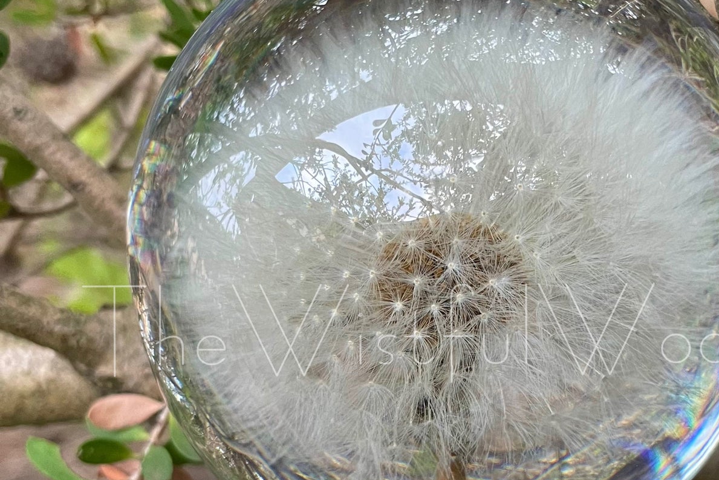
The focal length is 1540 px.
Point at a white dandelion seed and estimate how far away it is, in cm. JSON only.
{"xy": [463, 241], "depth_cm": 17.0}
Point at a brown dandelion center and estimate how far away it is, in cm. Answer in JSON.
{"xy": [448, 279], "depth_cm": 16.9}
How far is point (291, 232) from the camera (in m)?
0.171
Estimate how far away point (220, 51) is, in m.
0.180
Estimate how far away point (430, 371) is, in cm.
16.9
